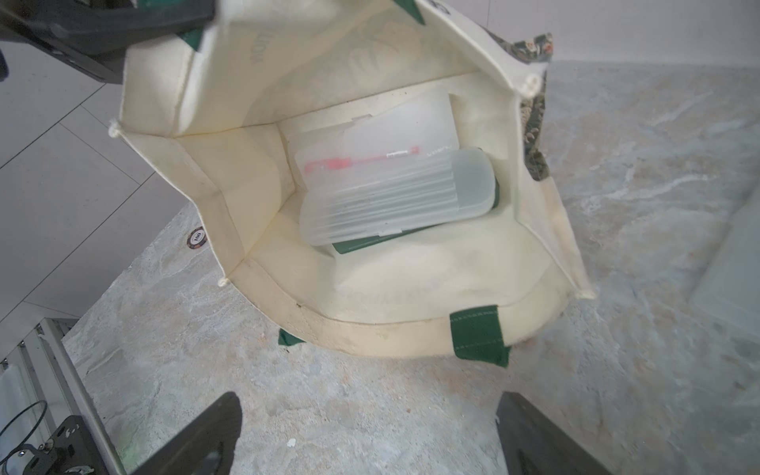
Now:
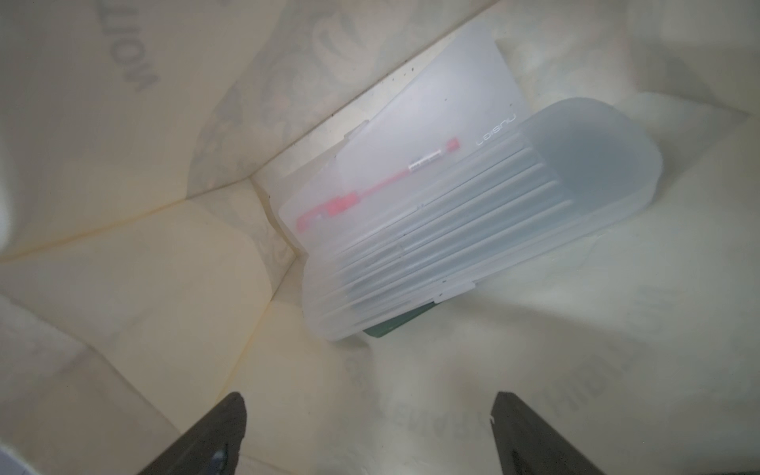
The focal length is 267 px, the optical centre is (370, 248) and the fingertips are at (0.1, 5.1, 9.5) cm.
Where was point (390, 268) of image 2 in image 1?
[359, 211]
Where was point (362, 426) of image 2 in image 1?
[322, 290]
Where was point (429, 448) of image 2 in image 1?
[356, 306]
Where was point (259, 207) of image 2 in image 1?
[281, 147]
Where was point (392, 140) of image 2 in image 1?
[380, 134]
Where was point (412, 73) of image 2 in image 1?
[405, 96]
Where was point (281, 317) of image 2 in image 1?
[283, 224]
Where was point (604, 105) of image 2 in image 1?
[489, 159]
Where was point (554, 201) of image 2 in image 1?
[449, 198]
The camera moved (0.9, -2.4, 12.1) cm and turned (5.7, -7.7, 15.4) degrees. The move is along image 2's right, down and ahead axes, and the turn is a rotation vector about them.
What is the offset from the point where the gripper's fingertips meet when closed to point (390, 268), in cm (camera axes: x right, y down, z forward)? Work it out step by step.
Same point in image 1: (359, 211)
Lens distortion: small, but non-square pixels can throw off triangulation
Estimated depth ≈ 17.8 cm
Right of the camera = (x − centre x) × depth ÷ focal length = (390 − 370) × 17.8 ÷ 267 = 1.3 cm
Down from the camera = (y − centre y) × depth ÷ focal length = (268 − 248) × 17.8 ÷ 267 = 1.3 cm
From the fingertips = (right, down, depth) − fingertips = (1.3, 1.3, 17.8) − (0.1, 5.1, 9.5) = (1.2, -3.8, 8.3) cm
Between the fingers? no
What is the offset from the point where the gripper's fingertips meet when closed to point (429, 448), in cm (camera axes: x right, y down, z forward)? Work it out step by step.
Same point in image 1: (356, 306)
Lens distortion: small
With the camera's turn undone = (356, 306) rotated by (-5.7, 7.7, -15.4) degrees = (412, 332)
Shift in y = 332 − 448 = -116 px
Pixels from centre = 332 − 248 = 84 px
Depth = (focal length × move down − pixels from centre × move ahead) ÷ shift = (267 × (-2.4) − 84 × 12.1) ÷ (-116) = (-640.8 − 1016.4) ÷ (-116) = -1657.2 ÷ (-116) = 14.3 cm
Right of the camera ≈ 3.2 cm
Down from the camera ≈ 10.0 cm
From the fingertips = (right, down, depth) − fingertips = (3.2, 10.0, 14.3) − (0.1, 5.1, 9.5) = (3.1, 4.9, 4.8) cm
Between the fingers? no
